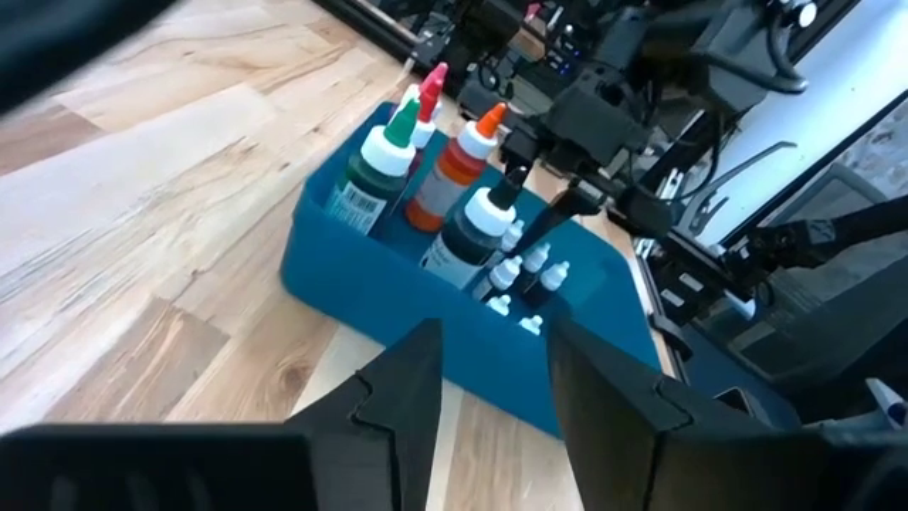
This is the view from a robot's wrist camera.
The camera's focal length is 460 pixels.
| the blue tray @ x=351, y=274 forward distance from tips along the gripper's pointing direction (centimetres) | 13 |
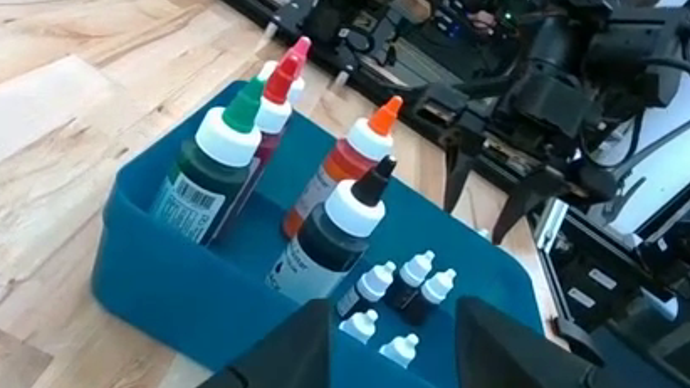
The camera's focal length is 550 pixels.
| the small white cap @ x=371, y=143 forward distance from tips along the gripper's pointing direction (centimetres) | 25 |
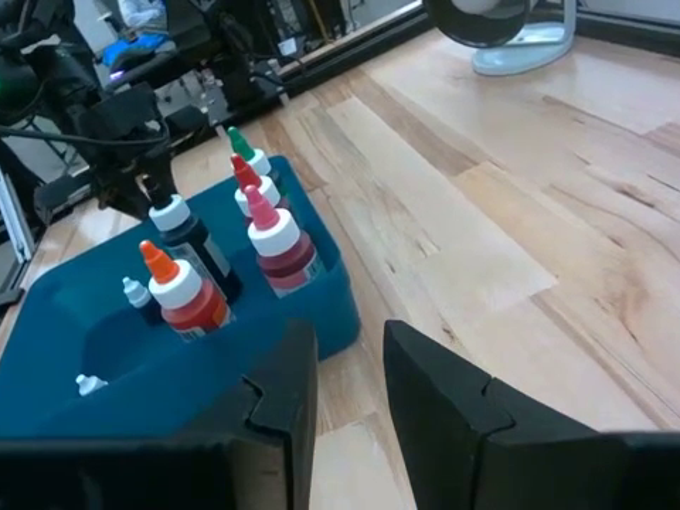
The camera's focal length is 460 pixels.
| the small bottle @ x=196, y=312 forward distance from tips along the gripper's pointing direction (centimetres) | 14 |
